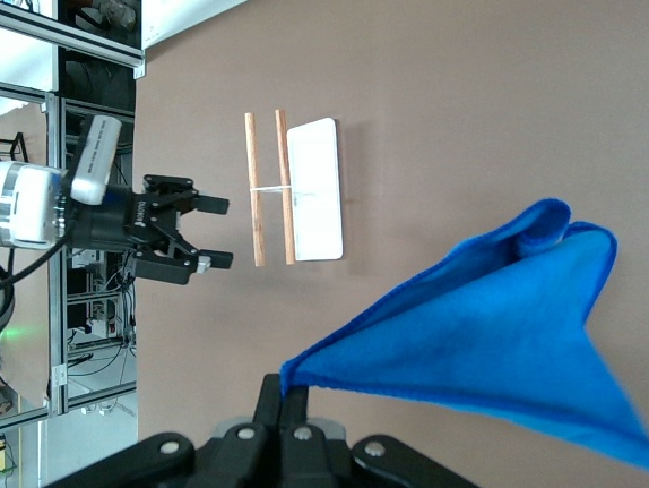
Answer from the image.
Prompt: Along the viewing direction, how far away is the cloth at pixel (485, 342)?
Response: That's 24.5 cm.

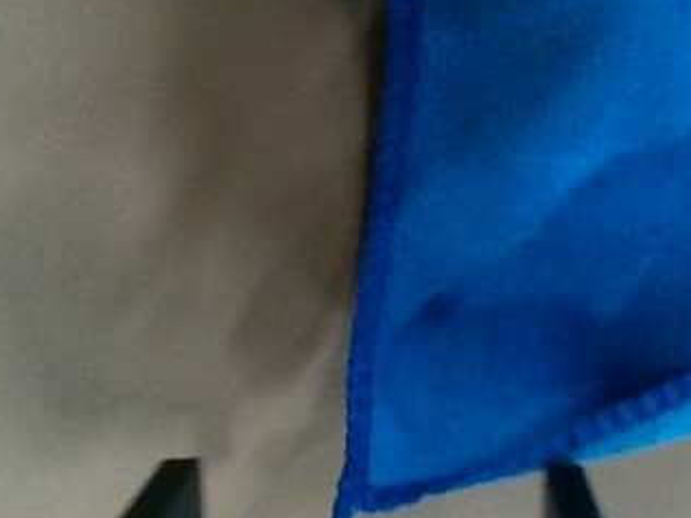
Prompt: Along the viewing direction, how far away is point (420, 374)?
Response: That's 16.0 cm.

